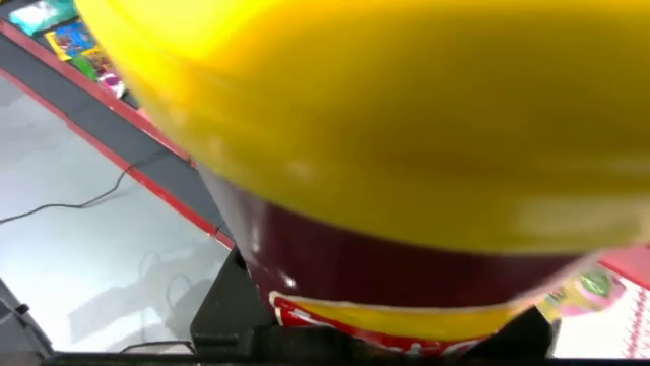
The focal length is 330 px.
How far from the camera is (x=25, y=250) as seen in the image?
1.195 m

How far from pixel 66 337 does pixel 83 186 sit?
1.804 feet

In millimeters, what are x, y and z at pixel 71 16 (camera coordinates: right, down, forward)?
(-810, -540, 1062)

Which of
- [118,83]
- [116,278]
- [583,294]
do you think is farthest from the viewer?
[116,278]

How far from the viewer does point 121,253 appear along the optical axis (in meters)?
1.192

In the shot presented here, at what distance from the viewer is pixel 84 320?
1.096 metres

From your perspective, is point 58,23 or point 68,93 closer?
point 58,23

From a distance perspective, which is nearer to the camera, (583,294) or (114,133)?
(583,294)

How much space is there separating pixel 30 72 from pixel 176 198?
0.992m

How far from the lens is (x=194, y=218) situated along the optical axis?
1.176 meters

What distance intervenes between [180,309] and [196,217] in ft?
1.016

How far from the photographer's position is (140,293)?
3.724ft

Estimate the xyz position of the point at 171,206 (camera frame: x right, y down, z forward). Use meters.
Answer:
(-0.584, 0.083, 1.269)

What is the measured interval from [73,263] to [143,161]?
428 millimetres

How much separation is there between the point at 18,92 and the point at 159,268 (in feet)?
3.777

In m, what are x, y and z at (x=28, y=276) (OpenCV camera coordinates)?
(-1.025, 0.313, 1.156)

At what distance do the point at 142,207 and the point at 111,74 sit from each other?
1.726 ft

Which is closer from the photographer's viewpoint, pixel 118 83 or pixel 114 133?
pixel 118 83

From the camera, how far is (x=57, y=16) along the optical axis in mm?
1067

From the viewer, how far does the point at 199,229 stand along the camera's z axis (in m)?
1.229

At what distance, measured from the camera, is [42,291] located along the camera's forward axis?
1.134m

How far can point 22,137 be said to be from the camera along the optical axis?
4.630 ft

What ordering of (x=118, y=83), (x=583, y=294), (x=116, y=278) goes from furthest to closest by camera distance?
(x=116, y=278) > (x=118, y=83) > (x=583, y=294)
